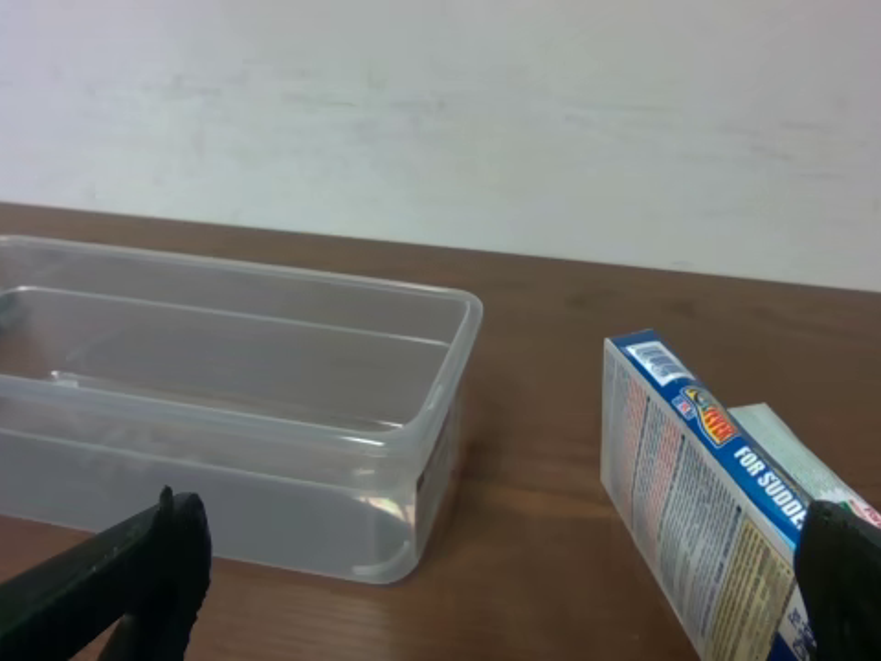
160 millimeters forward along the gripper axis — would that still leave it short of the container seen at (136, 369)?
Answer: yes
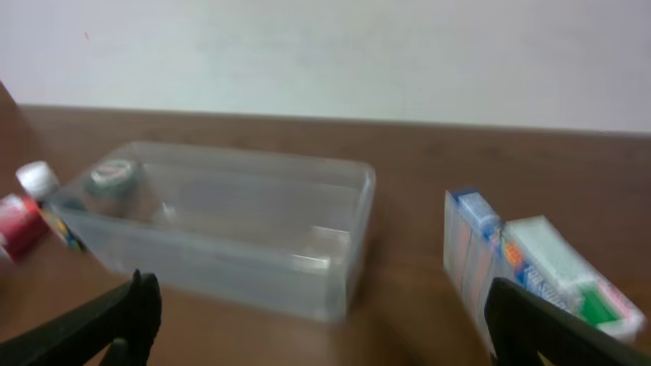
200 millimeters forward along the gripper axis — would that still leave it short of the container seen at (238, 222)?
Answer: yes
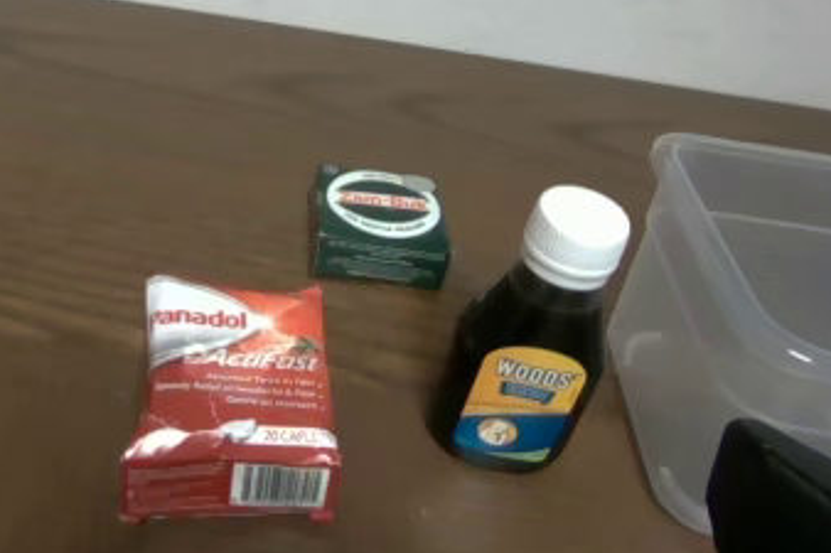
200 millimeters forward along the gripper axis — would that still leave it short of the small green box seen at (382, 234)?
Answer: yes
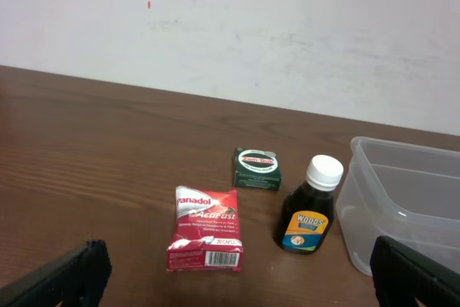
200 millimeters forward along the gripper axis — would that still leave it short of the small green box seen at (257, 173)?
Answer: yes
